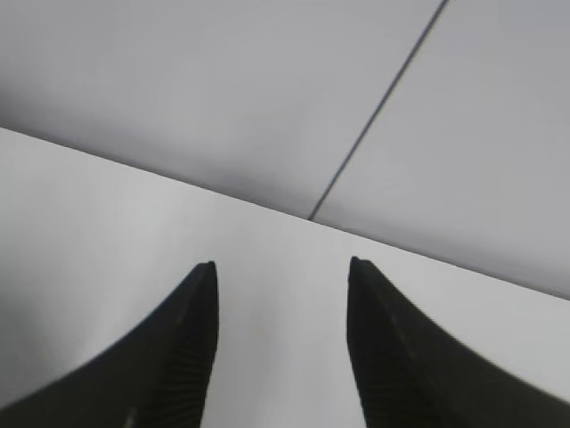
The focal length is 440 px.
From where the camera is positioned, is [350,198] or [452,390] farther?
[350,198]

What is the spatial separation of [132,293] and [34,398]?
10.40 inches

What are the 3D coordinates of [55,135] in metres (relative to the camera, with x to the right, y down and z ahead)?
(-0.224, -0.060, 0.426)

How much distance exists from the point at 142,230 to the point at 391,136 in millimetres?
209

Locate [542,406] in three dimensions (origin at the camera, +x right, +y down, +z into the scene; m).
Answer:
(0.035, 0.028, 0.059)

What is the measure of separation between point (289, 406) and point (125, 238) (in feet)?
0.56

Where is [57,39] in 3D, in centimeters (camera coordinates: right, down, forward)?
(-17.8, -12.3, 34.3)

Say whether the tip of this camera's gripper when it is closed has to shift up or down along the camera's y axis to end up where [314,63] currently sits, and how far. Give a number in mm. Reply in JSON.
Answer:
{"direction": "up", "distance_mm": 120}

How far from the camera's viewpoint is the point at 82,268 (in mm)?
316

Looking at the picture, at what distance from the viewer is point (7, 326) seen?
0.28 metres

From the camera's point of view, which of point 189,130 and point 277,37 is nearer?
point 277,37

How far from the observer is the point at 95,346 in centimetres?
28.8

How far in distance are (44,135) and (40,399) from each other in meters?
0.43

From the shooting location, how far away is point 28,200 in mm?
337

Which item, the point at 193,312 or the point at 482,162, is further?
the point at 482,162

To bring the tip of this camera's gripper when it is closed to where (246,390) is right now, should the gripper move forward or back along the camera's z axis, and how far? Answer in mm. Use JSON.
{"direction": "forward", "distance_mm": 174}

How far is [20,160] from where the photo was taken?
1.170 feet

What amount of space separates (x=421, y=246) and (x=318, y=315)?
16.1 cm

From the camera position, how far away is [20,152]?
362mm

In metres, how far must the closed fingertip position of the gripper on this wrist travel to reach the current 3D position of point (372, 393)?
0.04

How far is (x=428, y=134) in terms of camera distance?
1.095 feet

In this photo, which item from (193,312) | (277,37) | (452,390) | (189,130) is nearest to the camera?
(452,390)

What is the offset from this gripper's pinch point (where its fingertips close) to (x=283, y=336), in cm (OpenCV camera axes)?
(-0.1, 7.7, 20.1)

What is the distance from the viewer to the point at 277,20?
29.1 cm

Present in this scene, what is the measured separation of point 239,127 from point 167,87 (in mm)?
65

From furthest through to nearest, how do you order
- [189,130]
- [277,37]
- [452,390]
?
1. [189,130]
2. [277,37]
3. [452,390]

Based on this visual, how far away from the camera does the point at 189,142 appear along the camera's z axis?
39.6cm
